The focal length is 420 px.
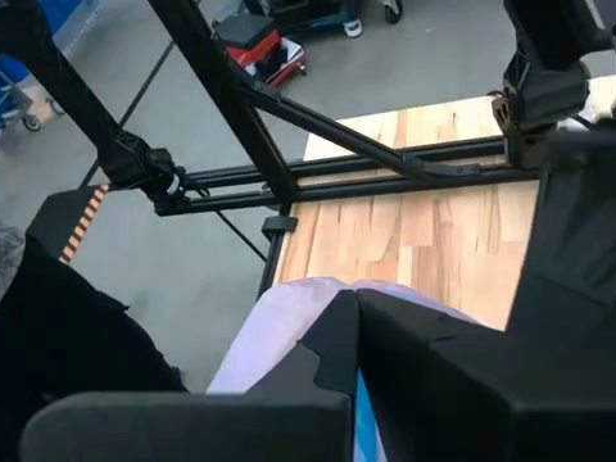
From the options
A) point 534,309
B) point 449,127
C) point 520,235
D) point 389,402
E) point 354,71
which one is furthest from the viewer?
point 354,71

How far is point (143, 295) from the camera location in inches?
70.47

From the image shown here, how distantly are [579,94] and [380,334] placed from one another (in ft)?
1.660

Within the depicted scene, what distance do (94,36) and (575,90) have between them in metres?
4.457

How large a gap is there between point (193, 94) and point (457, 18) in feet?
5.232

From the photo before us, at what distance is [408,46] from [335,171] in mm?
1726

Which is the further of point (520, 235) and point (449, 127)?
point (449, 127)

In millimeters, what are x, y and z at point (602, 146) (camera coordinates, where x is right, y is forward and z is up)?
(82, 113, 23)

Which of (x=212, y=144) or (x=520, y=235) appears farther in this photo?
(x=212, y=144)

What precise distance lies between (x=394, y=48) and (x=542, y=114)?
1875mm

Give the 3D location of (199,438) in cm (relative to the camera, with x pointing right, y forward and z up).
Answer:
(-0.9, 3.6, -1.8)

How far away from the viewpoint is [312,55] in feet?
7.799

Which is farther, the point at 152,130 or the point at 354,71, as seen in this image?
the point at 152,130

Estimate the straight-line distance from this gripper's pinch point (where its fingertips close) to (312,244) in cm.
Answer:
52.3

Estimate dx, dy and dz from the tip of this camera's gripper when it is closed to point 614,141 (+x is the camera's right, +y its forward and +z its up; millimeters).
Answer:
(71, 1, 43)

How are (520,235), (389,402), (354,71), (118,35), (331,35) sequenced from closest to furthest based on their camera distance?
(389,402) < (520,235) < (354,71) < (331,35) < (118,35)

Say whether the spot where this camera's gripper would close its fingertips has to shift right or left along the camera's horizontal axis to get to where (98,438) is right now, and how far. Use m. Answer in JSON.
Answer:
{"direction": "left", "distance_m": 0.031}

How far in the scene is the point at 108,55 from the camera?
3.505 metres

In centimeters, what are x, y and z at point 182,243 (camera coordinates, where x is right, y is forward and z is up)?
(-56.8, 189.3, -5.6)

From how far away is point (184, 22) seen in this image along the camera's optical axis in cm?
45.3

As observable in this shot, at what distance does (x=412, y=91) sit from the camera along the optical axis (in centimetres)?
190.4

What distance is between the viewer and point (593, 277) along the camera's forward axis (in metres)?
0.110

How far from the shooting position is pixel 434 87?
1.863 metres

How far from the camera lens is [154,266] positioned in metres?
1.870

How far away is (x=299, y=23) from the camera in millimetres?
2403

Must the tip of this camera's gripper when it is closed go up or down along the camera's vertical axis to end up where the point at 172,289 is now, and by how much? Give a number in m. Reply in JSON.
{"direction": "down", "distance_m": 0.227}

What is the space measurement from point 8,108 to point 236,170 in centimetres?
337.4
